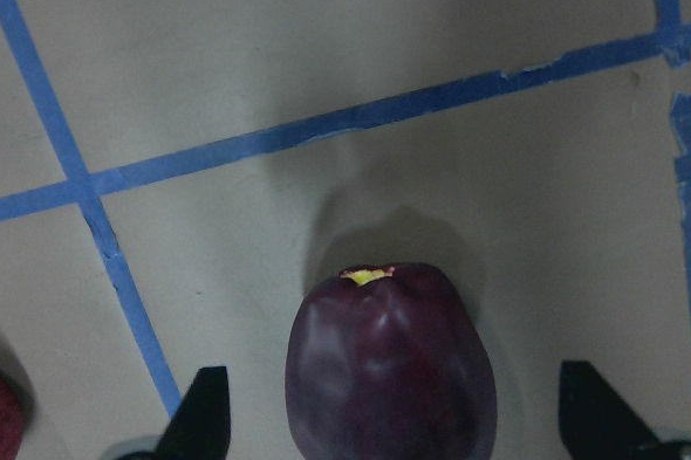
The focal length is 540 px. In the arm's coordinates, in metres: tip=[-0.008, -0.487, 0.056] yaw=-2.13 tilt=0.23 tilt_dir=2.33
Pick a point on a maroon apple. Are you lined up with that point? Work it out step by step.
Maroon apple: pixel (391, 366)
Spot straight below the gripper: (390, 368)
Offset right in the image ~ 0.000 m
Offset up in the image ~ 0.000 m
Image right, in the arm's axes = (cos(yaw), sin(yaw)) = (cos(-2.13), sin(-2.13)) = (-0.531, -0.848)
Image up, in the arm's axes = (-sin(yaw), cos(yaw)) = (0.848, -0.531)
Move = offset right * image right + offset up * image up = 0.000 * (-0.531, -0.848) + 0.000 * (0.848, -0.531) = (0.000, 0.000) m
New position = tip + move = (-0.008, -0.487) + (0.000, 0.000) = (-0.008, -0.487) m
Distance to move = sqrt(0.000**2 + 0.000**2) = 0.000 m
Lined up (within 0.02 m)? 0.000 < 0.02, so yes
